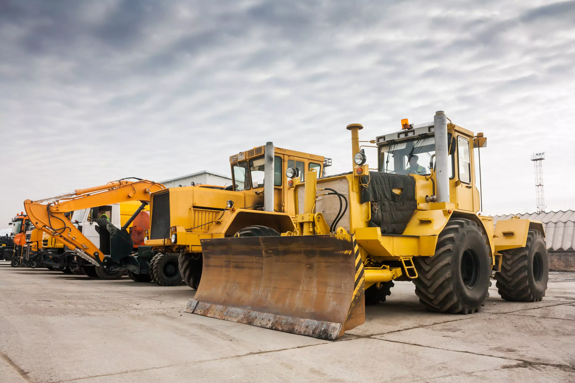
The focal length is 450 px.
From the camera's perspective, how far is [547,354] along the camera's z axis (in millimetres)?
4184

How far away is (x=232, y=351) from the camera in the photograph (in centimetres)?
432

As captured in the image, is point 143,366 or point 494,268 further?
point 494,268

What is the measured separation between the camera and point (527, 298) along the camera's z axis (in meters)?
8.41

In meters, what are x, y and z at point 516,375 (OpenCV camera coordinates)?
(1.78, 1.43, 3.49)

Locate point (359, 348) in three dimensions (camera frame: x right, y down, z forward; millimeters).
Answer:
(708, 1556, 4453)

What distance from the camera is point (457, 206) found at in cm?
753

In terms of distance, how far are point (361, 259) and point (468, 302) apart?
7.43 ft

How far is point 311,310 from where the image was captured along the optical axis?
5.35m

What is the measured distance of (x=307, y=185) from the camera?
675cm

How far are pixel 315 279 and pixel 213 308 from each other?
1.79 meters

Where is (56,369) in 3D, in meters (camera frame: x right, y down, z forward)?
(-1.86, 1.44, 3.63)

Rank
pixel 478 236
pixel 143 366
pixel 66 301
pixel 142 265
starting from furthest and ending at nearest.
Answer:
pixel 142 265, pixel 66 301, pixel 478 236, pixel 143 366

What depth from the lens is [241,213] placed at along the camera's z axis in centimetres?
921

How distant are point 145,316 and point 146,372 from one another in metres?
3.12

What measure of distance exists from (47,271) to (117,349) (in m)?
19.3

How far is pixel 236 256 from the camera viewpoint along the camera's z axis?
22.1 ft

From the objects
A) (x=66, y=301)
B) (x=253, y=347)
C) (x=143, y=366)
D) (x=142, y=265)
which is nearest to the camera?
(x=143, y=366)

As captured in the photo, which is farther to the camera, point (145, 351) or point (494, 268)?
point (494, 268)

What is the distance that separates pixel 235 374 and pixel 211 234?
581 centimetres

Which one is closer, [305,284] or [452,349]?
[452,349]

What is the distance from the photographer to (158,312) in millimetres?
7023

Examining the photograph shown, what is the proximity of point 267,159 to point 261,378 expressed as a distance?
6615 millimetres
